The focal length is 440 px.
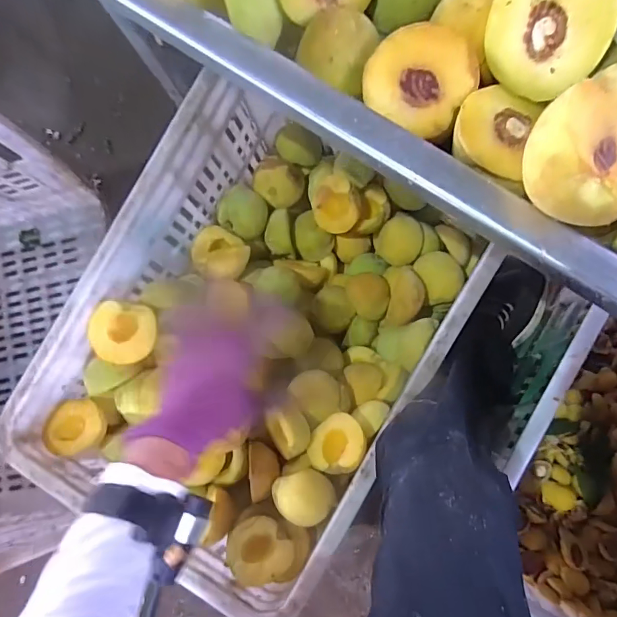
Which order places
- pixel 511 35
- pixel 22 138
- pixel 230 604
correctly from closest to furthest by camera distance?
pixel 511 35, pixel 230 604, pixel 22 138

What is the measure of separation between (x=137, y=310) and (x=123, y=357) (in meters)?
0.053

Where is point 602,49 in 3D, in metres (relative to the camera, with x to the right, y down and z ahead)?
(0.149, -0.126, 0.237)

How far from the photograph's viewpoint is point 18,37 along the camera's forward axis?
80.23 inches

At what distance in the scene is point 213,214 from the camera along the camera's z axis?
601mm

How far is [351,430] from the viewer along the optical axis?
42.7 cm

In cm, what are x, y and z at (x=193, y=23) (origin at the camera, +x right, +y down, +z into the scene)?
(-6.6, -16.5, 30.9)

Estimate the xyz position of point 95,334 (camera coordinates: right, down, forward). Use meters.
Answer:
(-0.221, 0.034, 0.487)

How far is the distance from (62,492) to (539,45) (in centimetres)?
50.8

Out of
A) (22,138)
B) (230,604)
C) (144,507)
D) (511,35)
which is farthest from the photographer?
(22,138)

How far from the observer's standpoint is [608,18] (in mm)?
229

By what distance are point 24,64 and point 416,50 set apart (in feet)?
7.577

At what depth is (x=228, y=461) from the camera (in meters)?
0.476

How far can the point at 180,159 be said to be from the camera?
20.31 inches

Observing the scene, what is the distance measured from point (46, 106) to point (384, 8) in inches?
91.32

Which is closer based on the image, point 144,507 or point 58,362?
point 144,507

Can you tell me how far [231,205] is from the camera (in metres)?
0.579

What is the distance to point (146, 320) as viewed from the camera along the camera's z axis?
0.486 meters

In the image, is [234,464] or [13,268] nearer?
[234,464]

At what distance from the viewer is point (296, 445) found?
0.435 metres

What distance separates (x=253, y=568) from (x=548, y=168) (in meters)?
0.402

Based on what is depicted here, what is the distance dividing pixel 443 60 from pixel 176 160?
0.319m

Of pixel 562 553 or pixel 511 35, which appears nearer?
pixel 511 35
